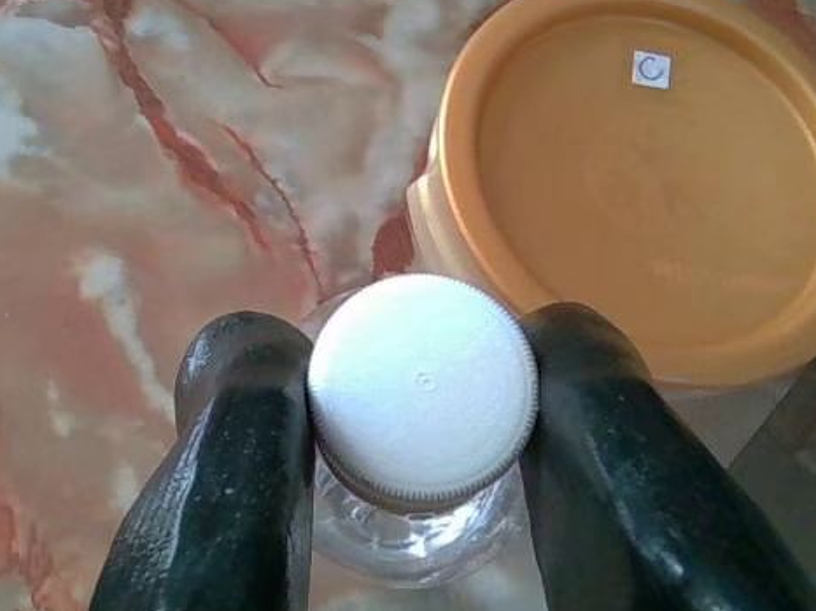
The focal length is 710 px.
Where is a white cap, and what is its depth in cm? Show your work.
Pixel: (422, 375)
Endpoints: (422, 275), (422, 510)
Apparent size = 510 - 275 = 235 px
Physical size ~ 2.9 cm
Depth = focal length * physical size / apparent size = 710 * 2.9 / 235 = 8.8 cm
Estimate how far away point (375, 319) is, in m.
0.09
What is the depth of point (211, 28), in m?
0.27
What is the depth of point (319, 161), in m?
0.26
